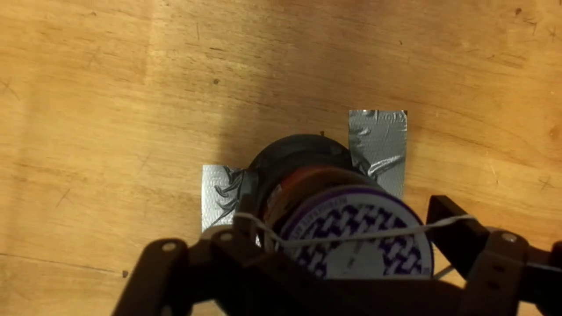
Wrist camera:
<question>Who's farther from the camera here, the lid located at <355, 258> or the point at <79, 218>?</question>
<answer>The point at <79, 218> is more distant.</answer>
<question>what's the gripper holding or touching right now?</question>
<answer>it has its fingers around a jar with a purple and white patterned lid.</answer>
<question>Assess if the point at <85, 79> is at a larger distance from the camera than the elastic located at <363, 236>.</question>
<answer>yes</answer>
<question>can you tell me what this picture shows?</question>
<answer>a view down at a wooden surface where a black gripper with a pale band stretched across its fingers is around a jar with a purple and white lid, which sits at a round black holder with silver tape beside it.</answer>
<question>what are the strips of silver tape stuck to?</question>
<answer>they're stuck to the wooden surface, next to the round black piece under the jar.</answer>
